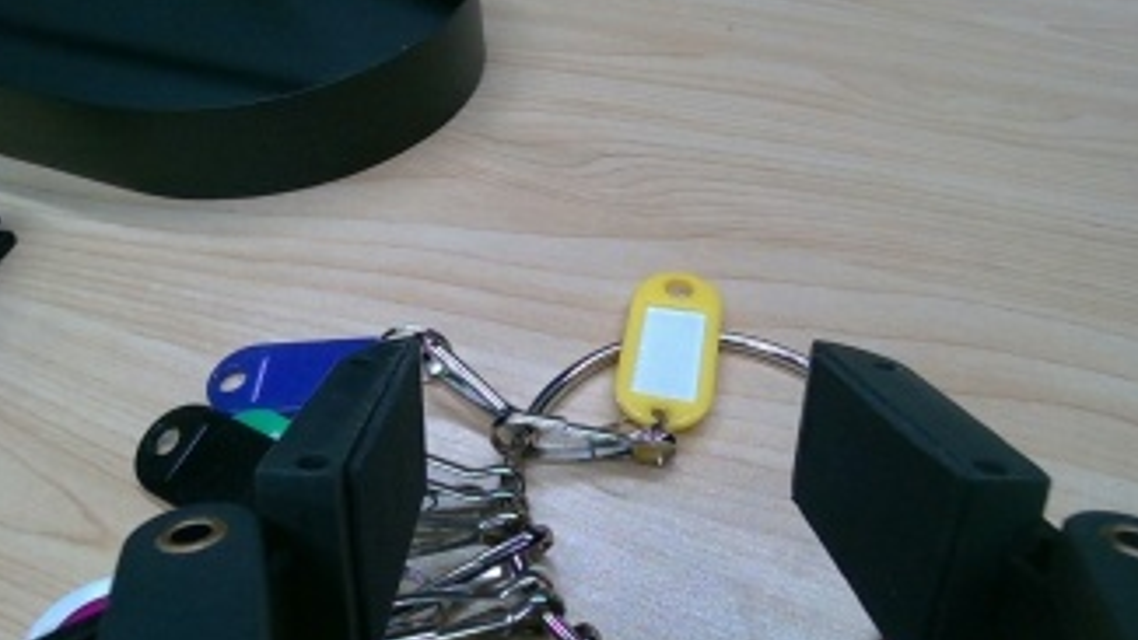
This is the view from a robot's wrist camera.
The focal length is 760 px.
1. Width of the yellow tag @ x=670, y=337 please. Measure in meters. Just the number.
0.021
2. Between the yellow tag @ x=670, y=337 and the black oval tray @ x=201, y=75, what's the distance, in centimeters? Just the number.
20.4
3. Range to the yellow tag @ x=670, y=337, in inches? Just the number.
6.9
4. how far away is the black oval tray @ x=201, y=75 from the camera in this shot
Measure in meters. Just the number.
0.271
